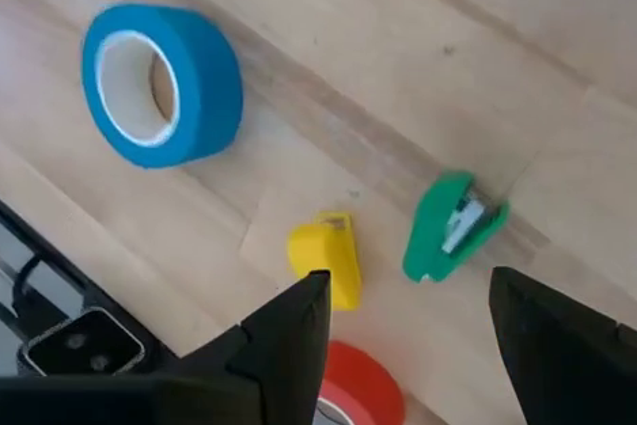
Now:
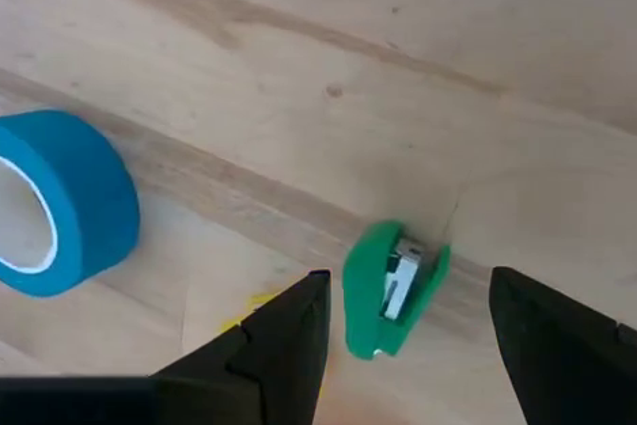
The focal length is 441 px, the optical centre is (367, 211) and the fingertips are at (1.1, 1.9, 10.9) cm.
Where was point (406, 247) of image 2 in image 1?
[475, 195]
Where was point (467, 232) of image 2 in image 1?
[527, 194]
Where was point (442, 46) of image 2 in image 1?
[552, 34]
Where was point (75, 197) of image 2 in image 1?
[202, 89]
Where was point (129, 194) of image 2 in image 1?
[238, 97]
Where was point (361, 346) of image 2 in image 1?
[414, 269]
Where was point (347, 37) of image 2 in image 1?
[472, 6]
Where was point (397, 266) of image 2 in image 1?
[464, 209]
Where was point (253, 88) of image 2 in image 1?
[376, 31]
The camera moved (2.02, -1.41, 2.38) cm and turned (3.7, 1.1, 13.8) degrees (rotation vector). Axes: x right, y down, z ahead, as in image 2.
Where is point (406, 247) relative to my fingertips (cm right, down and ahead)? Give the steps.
In image 1: (475, 195)
Lens distortion: small
With the camera's turn undone = (475, 195) rotated by (-3.7, -1.1, -13.8) degrees = (462, 199)
Parallax in x = 462 - 406 = 56 px
Pixels from centre = 462 - 367 = 95 px
Depth = (focal length * move right - pixels from centre * move ahead) / parallax = (441 * 2.02 - 95 * 2.38) / 56 = (890.82 - 226.1) / 56 = 664.72 / 56 = 11.9 cm
Right of the camera = (x - centre x) * depth / focal length = (406 - 367) * 11.9 / 441 = 1.1 cm
Down from the camera = (y - centre y) * depth / focal length = (247 - 211) * 11.9 / 441 = 1.0 cm
Offset = (right, down, depth) - fingertips = (1.1, 1.0, 11.9) - (1.1, 1.9, 10.9) = (0.0, -0.9, 1.0) cm
Between the fingers? maybe
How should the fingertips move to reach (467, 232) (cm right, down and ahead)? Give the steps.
In image 1: (527, 194)
Lens distortion: small
With the camera's turn undone = (527, 194) rotated by (-3.7, -1.1, -13.8) degrees = (512, 186)
Parallax in y = 186 - 232 = -46 px
Pixels from centre = 186 - 211 = -25 px
Depth = (focal length * move down - pixels from centre * move ahead) / parallax = (441 * (-1.41) - (-25) * 2.38) / (-46) = (-621.81 - (-59.5)) / (-46) = -562.31 / (-46) = 12.2 cm
Right of the camera = (x - centre x) * depth / focal length = (467 - 367) * 12.2 / 441 = 2.8 cm
Down from the camera = (y - centre y) * depth / focal length = (232 - 211) * 12.2 / 441 = 0.6 cm
Offset = (right, down, depth) - fingertips = (2.8, 0.6, 12.2) - (1.1, 1.9, 10.9) = (1.7, -1.3, 1.3) cm
Between the fingers? no
